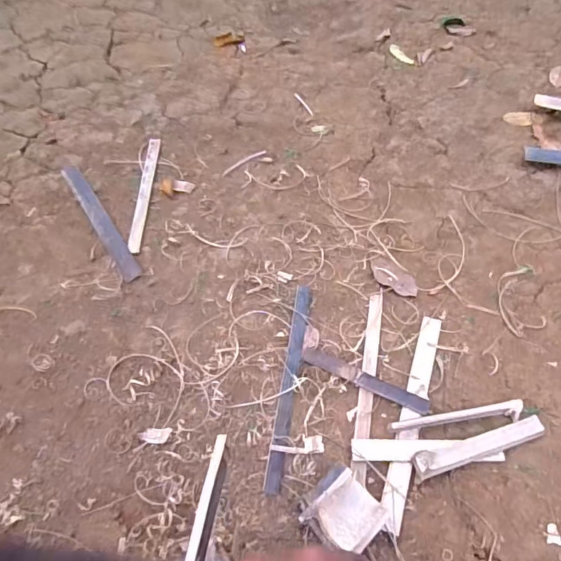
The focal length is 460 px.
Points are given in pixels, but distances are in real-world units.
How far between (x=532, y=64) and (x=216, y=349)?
1.25 m

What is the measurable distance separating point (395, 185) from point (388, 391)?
0.49 m

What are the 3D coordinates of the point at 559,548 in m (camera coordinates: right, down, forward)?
(0.360, 0.347, 0.578)

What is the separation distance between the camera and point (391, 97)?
1248 millimetres

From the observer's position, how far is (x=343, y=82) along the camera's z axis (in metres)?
1.30

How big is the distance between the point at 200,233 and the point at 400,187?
440 millimetres

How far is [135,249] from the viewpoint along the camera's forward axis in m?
0.89

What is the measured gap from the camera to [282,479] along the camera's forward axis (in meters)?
0.65

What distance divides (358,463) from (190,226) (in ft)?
1.77

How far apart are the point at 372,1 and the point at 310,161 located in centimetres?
87.6

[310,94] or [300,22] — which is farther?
[300,22]

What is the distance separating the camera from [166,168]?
1.04 m

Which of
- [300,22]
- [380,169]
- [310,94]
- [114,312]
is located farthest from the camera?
[300,22]

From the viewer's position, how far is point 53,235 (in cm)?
91.2

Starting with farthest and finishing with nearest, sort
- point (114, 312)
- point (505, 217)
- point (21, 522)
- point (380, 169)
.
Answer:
point (380, 169) > point (505, 217) > point (114, 312) > point (21, 522)

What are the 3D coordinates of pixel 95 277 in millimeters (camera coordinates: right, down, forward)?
(-330, -5, 855)

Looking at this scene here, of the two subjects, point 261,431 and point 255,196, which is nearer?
point 261,431

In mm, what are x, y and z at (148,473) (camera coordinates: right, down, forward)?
(-180, 264, 648)

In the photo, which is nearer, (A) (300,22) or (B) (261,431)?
(B) (261,431)

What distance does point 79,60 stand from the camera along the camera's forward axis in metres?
1.39

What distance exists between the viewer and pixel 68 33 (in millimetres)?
1462

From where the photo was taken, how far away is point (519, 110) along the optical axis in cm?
116.4

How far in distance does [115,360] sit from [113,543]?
0.26m
